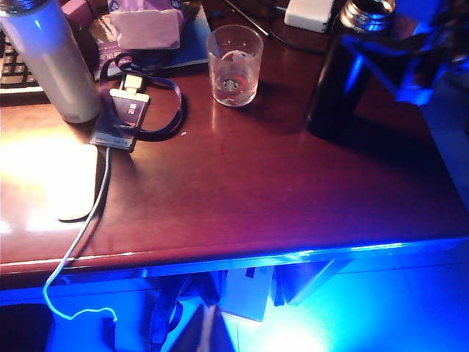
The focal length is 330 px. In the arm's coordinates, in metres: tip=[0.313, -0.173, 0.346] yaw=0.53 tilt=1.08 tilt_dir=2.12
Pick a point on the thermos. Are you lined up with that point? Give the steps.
Thermos: at (338, 70)
Spot straight below the gripper: below the picture
Gap right in the picture ≈ 0.117 m
Gap up in the picture ≈ 0.307 m
Picture right, in the arm's axes = (cos(yaw), sin(yaw)) = (cos(0.53), sin(0.53)) = (0.863, 0.506)
Picture up, in the arm's axes = (-sin(yaw), cos(yaw)) = (-0.506, 0.863)
Move = gap right × picture right + gap up × picture up = 0.117 × (0.863, 0.506) + 0.307 × (-0.506, 0.863) = (-0.054, 0.324) m
New position = tip + move = (0.313, -0.173) + (-0.054, 0.324) = (0.259, 0.151) m
Length of the move = √((-0.054)² + 0.324²) = 0.328 m
Lined up (within 0.02 m)? 0.328 ≥ 0.02, so no
